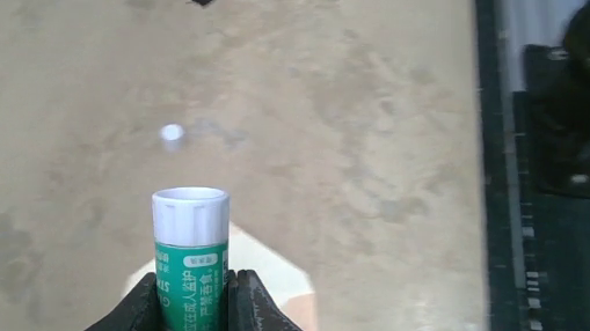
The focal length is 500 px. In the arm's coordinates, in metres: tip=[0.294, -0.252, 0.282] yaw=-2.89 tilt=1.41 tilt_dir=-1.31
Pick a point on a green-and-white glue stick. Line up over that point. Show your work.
Green-and-white glue stick: at (190, 206)
Spot straight below the gripper: (203, 280)
Gap right in the picture: about 0.000 m
Gap up in the picture: about 0.003 m
Picture right, in the arm's axes = (cos(yaw), sin(yaw)) = (cos(-2.89), sin(-2.89)) = (-0.969, -0.249)
Picture up, in the arm's axes = (-sin(yaw), cos(yaw)) = (0.249, -0.969)
Move = gap right * picture right + gap up * picture up = 0.000 * (-0.969, -0.249) + 0.003 * (0.249, -0.969) = (0.001, -0.003) m
New position = tip + move = (0.294, -0.252) + (0.001, -0.003) = (0.295, -0.255) m
Distance to move = sqrt(0.001^2 + (-0.003)^2) = 0.003 m
Lined up to begin with (within 0.02 m)? 0.003 < 0.02, so yes
